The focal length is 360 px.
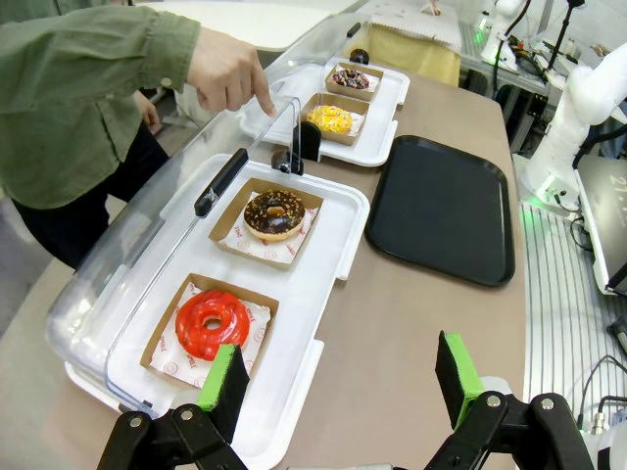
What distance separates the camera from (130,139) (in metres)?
0.684

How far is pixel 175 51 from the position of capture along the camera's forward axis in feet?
1.074

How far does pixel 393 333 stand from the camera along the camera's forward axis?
46.3 cm

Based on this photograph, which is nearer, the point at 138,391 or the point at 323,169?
the point at 138,391

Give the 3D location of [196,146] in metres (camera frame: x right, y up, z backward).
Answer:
(-0.147, 0.118, -0.419)

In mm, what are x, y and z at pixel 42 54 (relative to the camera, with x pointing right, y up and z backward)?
(-289, 199, -260)

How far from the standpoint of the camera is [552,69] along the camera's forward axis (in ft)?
4.118

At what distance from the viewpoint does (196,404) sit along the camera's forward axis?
9.7 cm

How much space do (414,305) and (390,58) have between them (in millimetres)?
1147

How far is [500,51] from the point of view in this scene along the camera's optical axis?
1132 millimetres

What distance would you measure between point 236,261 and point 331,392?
0.751 ft

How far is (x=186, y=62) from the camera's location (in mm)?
334

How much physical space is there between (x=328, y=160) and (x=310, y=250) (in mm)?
225

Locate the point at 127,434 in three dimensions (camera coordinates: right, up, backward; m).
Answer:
(-0.053, -0.056, -0.081)

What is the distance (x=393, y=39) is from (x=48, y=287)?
1.798 meters

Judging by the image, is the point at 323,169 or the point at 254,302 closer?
the point at 254,302

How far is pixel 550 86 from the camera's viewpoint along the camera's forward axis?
116.1cm

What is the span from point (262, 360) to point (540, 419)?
0.377 meters

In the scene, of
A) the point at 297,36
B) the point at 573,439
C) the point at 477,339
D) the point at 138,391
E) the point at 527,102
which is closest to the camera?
the point at 573,439

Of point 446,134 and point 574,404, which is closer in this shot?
point 574,404

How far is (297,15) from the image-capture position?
1300 millimetres

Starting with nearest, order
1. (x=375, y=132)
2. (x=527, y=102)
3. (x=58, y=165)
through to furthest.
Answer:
(x=58, y=165)
(x=375, y=132)
(x=527, y=102)

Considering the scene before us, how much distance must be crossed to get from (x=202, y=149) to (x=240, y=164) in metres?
0.092
